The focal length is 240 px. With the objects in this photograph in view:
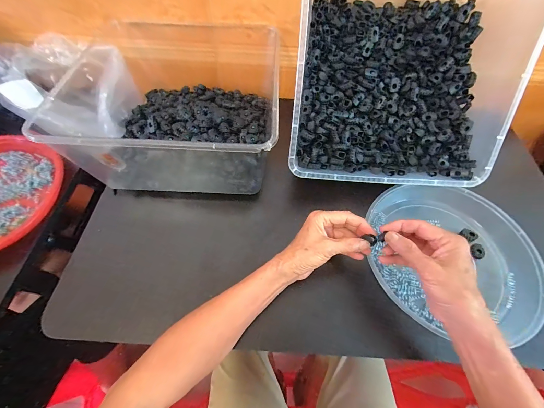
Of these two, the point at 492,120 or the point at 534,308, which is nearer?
the point at 534,308

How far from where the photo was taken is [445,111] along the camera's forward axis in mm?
385

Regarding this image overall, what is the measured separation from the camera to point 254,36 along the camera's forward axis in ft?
1.46

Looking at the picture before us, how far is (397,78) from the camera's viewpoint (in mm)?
394

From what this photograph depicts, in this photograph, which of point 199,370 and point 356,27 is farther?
point 356,27

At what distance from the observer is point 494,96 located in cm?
34.4

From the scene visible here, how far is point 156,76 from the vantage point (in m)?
0.52

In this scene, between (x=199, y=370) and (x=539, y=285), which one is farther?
(x=539, y=285)

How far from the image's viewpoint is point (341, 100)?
38.7cm

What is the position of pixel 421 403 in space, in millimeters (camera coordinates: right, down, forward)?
(351, 466, 564)

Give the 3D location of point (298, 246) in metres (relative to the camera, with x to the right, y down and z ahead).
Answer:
(0.033, 0.052, 0.300)

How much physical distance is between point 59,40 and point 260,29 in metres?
0.38

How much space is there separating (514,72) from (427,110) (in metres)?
0.10

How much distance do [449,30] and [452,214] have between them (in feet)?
0.95

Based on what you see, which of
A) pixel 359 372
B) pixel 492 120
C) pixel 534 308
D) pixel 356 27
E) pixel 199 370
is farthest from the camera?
pixel 359 372

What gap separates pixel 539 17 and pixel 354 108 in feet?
0.74

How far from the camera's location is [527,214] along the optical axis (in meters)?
0.47

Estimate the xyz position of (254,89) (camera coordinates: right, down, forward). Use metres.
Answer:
(-0.041, -0.266, 0.559)

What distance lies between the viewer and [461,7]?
371 millimetres

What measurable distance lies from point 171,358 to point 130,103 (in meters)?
0.47

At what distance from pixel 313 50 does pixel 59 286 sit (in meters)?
0.50

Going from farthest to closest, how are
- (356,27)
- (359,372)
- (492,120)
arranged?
(359,372)
(356,27)
(492,120)

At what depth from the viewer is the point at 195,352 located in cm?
25.1
